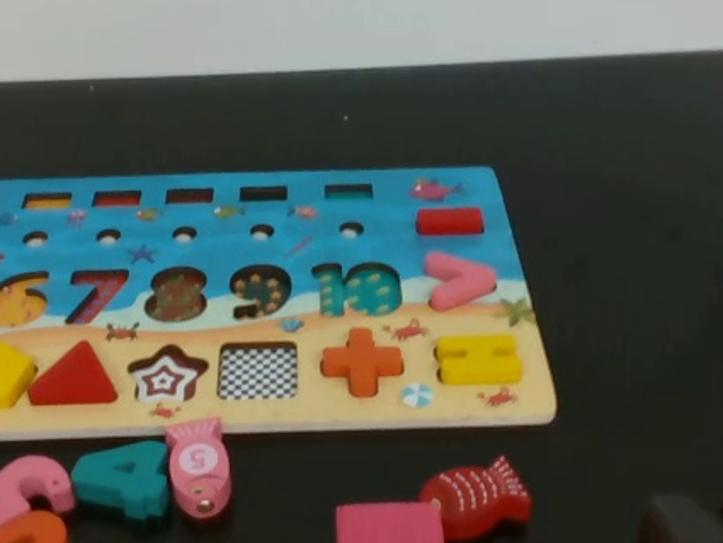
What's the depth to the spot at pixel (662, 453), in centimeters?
42.2 cm

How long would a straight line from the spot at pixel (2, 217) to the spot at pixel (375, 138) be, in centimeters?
21.1 cm

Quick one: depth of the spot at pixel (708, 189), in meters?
0.557 m

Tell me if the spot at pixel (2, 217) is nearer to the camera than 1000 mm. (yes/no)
yes

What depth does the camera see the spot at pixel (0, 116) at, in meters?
0.607 m

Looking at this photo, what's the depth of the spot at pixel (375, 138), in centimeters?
59.1 cm

